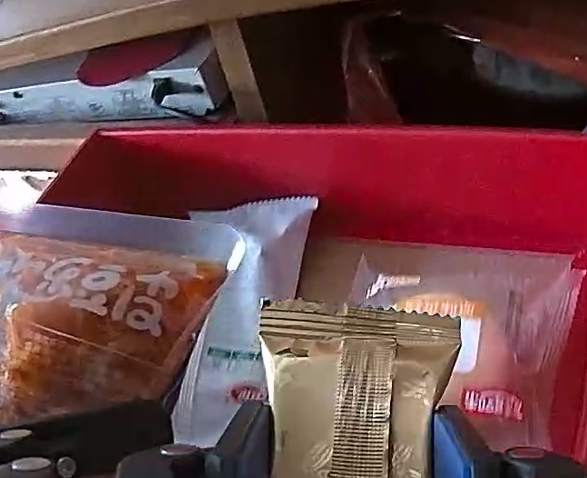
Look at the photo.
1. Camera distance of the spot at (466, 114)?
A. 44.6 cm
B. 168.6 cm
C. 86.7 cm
A
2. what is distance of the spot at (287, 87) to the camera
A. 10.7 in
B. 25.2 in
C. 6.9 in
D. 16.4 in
D
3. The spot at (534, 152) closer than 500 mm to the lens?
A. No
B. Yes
B
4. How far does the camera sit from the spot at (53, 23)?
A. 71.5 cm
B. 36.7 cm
B
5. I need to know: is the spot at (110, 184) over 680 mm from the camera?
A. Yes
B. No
B
